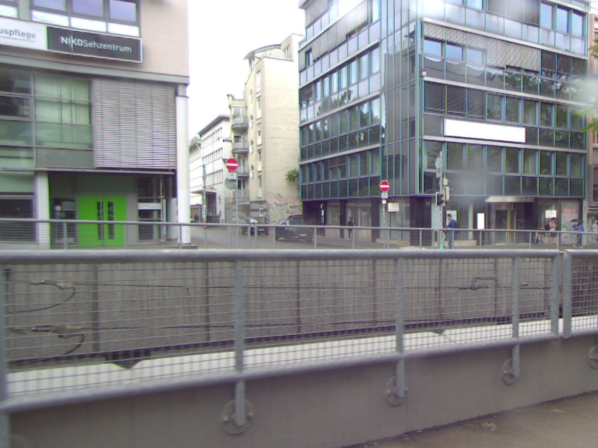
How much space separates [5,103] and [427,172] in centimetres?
1902

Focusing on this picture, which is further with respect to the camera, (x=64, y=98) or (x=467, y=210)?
(x=467, y=210)

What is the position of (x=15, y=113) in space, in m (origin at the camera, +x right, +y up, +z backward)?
(-10.30, 3.93, -20.48)

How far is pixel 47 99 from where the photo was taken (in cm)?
2099

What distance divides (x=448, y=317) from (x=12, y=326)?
380 inches

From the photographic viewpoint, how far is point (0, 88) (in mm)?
20255

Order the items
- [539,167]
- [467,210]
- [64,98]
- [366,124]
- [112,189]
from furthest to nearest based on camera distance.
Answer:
[539,167] > [366,124] > [467,210] > [112,189] > [64,98]

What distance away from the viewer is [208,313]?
1072 cm

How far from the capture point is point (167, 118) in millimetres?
22210

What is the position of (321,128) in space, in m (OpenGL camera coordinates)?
(1.86, 7.17, -39.41)

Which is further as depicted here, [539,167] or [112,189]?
[539,167]

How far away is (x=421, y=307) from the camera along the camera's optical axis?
41.7 ft

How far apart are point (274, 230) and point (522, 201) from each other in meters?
25.2

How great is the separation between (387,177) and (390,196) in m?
1.01

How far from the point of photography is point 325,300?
459 inches

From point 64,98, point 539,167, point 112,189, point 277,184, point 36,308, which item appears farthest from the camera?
point 277,184

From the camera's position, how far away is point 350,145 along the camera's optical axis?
34.5 m

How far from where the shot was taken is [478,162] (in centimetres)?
2927

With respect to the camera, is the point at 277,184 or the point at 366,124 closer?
the point at 366,124

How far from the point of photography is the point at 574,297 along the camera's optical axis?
12.0 ft

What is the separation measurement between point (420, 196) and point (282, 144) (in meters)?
29.6

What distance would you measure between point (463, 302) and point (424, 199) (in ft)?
48.9

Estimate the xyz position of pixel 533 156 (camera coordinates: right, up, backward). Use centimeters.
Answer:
(1516, 421, -3068)
